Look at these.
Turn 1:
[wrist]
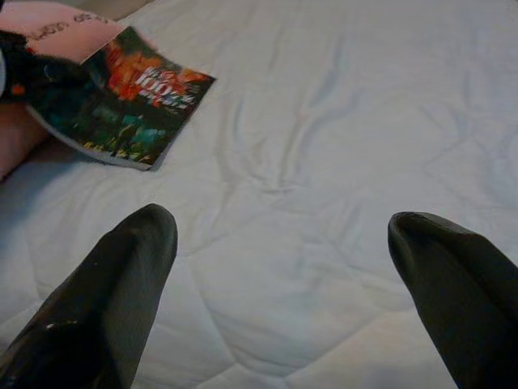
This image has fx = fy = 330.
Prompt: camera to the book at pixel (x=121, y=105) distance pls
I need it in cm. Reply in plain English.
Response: The depth of the book at pixel (x=121, y=105) is 41.3 cm.

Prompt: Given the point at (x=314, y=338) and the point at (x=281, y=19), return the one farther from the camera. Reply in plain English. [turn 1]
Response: Of the two, the point at (x=314, y=338) and the point at (x=281, y=19), the farther is the point at (x=281, y=19).

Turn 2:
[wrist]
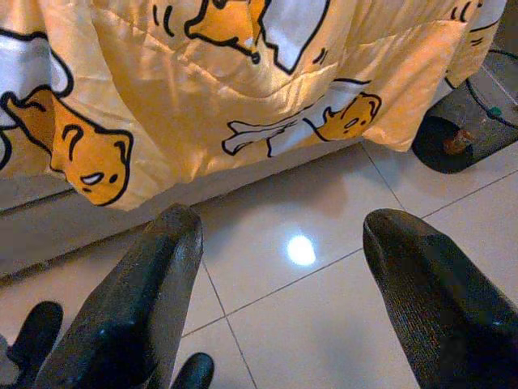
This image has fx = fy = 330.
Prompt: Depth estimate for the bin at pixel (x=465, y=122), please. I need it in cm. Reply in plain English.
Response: The depth of the bin at pixel (x=465, y=122) is 92.4 cm.

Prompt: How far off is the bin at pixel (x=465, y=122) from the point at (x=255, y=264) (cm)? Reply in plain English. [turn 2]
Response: Straight-line distance, the point at (x=255, y=264) to the bin at pixel (x=465, y=122): 70.8 cm.

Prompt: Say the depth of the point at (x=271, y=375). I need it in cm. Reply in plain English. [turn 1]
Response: Measured from the camera, the point at (x=271, y=375) is 24.4 cm away.

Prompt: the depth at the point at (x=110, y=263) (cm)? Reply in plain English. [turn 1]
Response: The depth of the point at (x=110, y=263) is 6.6 cm.

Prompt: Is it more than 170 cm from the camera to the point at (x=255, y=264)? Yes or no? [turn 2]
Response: no

